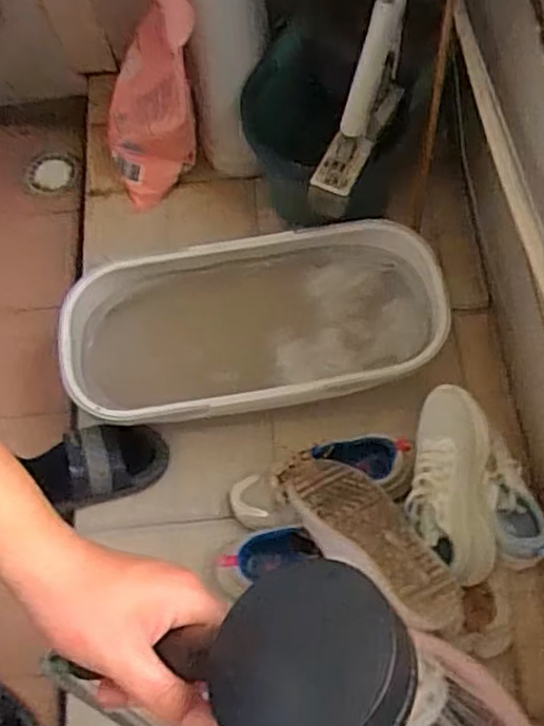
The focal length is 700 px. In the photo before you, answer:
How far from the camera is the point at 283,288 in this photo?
1043 mm

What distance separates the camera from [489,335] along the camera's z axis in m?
1.069

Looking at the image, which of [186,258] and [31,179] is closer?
[186,258]

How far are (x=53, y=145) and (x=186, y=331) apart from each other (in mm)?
556

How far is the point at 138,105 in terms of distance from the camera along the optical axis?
1.084 m

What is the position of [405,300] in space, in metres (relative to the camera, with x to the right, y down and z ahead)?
(0.198, -0.091, 1.024)

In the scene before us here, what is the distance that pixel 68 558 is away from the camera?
0.352m

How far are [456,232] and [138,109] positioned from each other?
51.3 cm

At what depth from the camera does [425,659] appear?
729 millimetres

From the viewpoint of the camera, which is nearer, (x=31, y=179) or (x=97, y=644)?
(x=97, y=644)

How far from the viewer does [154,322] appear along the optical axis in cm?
103.0

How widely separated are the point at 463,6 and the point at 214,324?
546 mm

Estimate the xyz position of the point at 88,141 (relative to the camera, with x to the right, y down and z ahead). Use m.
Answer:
(-0.325, -0.394, 1.297)

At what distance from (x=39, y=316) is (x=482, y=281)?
731 mm

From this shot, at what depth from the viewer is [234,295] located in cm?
103.9

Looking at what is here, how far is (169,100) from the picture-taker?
43.10 inches

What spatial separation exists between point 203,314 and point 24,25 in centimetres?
62.5

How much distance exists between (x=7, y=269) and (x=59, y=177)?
201mm

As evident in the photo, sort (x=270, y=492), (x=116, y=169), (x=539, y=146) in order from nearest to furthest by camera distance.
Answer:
1. (x=539, y=146)
2. (x=270, y=492)
3. (x=116, y=169)

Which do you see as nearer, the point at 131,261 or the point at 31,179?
the point at 131,261

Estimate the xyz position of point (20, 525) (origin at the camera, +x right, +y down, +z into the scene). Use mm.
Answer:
(-123, 80, 350)

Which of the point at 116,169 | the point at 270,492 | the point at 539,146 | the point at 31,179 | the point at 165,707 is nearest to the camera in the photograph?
the point at 165,707

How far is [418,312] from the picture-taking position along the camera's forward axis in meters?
1.016
